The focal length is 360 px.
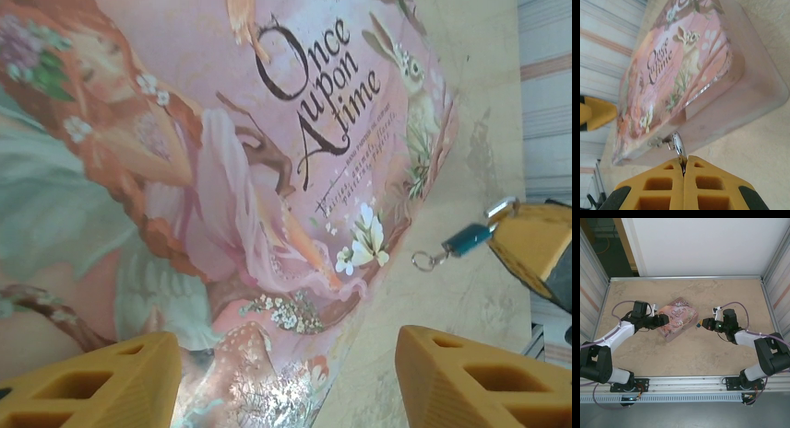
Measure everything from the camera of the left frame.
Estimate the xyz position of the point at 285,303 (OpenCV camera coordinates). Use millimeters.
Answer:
(-1, 33, 133)

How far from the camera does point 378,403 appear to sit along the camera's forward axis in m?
0.321

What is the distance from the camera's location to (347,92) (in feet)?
0.519

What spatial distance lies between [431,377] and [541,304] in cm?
77.1

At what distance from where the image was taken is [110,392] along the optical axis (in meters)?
0.062

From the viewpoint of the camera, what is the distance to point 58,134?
0.084m

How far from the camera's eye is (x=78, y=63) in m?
0.087

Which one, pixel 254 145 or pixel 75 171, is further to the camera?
pixel 254 145

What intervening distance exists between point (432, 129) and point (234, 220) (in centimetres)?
14.8

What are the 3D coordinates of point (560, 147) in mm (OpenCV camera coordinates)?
(483, -117, 632)

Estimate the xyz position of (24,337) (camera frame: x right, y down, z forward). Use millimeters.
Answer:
(-59, 28, 80)

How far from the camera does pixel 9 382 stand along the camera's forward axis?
67mm

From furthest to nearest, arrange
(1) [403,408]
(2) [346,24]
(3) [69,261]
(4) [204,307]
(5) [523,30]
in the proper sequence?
(5) [523,30]
(1) [403,408]
(2) [346,24]
(4) [204,307]
(3) [69,261]

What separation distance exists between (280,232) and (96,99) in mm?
72

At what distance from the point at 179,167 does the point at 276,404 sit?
9.1cm

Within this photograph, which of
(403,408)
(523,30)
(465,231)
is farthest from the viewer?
(523,30)

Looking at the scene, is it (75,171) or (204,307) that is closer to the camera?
(75,171)

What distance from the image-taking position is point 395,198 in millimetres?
185

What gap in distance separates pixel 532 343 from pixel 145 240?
0.758m

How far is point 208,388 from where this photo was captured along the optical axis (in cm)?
11.1

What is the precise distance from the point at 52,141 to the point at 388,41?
0.159m

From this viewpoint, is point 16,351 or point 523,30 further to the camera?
point 523,30

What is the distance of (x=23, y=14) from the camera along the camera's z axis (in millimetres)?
80
